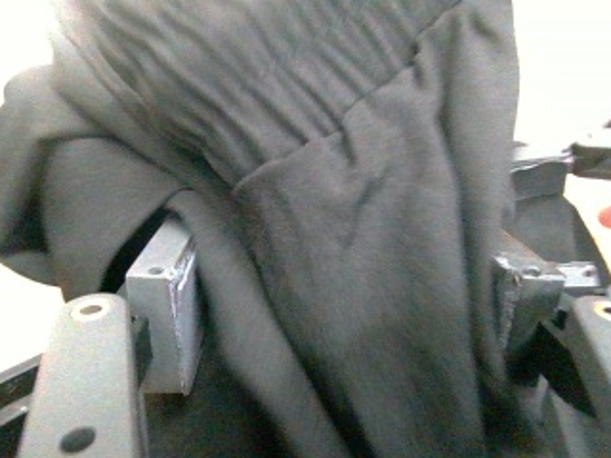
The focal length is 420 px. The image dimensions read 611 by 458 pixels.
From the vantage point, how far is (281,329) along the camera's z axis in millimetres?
79

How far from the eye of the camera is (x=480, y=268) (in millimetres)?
76

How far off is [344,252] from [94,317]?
4.4 cm

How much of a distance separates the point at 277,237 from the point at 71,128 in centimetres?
5.9

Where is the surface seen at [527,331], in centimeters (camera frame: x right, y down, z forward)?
(3.9, 1.8, 7.6)

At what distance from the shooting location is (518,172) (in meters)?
0.176

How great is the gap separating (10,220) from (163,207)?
4.6 centimetres

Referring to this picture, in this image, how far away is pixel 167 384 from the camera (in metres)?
0.078

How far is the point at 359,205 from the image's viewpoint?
0.256 feet

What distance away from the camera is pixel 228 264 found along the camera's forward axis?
0.271 feet

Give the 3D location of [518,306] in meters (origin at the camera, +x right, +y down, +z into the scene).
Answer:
(0.037, 0.013, 0.074)

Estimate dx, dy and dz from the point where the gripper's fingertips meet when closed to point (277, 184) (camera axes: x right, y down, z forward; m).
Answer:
(-0.008, -0.010, -0.034)

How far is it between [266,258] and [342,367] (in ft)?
0.080

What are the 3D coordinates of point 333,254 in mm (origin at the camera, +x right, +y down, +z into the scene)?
(5, 5, 76)

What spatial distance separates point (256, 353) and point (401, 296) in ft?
0.093

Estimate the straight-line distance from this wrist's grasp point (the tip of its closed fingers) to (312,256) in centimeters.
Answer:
3.6

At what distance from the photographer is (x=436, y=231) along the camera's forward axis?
0.074 metres

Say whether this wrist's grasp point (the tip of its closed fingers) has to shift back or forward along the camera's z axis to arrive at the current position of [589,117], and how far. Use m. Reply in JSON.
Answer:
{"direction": "forward", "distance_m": 0.161}

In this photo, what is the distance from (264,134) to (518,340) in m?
0.060

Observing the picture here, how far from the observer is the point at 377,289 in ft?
0.245

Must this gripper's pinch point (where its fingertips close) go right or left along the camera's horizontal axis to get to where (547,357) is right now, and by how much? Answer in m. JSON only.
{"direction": "right", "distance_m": 0.038}

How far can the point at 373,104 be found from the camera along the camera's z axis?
8.2 cm
